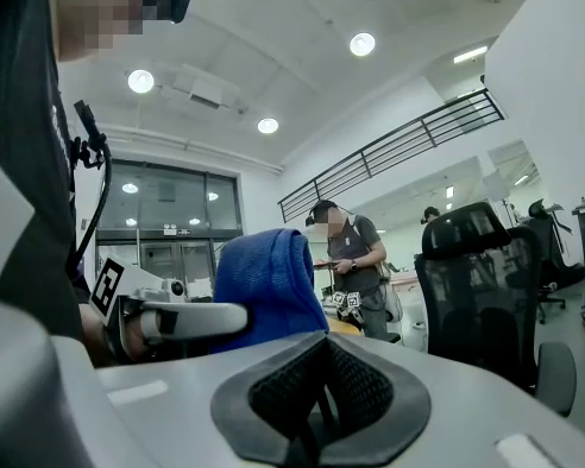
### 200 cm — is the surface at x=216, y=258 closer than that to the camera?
no

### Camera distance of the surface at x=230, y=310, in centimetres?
14.3 cm

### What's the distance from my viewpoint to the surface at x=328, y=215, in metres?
1.275 m

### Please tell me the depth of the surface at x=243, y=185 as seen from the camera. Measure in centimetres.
507.4 cm

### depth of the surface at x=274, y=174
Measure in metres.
5.887 m

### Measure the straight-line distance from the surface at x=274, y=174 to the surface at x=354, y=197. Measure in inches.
121.1 in

